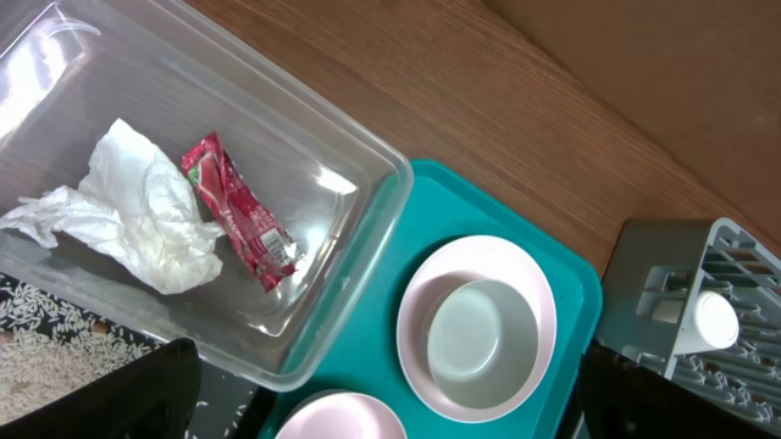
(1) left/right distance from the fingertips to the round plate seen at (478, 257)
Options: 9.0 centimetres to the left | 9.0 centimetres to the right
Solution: 9.0 centimetres to the right
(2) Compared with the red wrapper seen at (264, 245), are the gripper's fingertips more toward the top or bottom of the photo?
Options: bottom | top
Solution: bottom
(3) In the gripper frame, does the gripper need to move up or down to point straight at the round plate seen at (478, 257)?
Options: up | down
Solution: down
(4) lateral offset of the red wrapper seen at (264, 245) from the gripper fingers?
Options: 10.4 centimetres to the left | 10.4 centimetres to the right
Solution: 10.4 centimetres to the left
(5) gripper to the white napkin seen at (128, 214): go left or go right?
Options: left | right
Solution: left
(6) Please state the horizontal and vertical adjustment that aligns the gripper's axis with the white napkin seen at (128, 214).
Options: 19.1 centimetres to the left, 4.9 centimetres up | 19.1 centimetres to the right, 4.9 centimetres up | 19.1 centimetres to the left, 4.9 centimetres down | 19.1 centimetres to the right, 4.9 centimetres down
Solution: 19.1 centimetres to the left, 4.9 centimetres down
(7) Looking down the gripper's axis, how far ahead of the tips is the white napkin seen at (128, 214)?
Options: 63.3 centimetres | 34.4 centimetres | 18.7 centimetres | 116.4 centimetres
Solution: 18.7 centimetres
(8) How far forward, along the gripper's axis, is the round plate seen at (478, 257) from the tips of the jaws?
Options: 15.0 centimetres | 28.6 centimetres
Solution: 28.6 centimetres
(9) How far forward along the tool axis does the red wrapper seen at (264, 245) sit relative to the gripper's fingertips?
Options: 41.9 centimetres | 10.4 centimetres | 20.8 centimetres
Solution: 20.8 centimetres
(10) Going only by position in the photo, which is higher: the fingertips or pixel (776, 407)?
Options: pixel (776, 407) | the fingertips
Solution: the fingertips
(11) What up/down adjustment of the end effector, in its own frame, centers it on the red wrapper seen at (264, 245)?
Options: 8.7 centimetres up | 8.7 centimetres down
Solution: 8.7 centimetres down
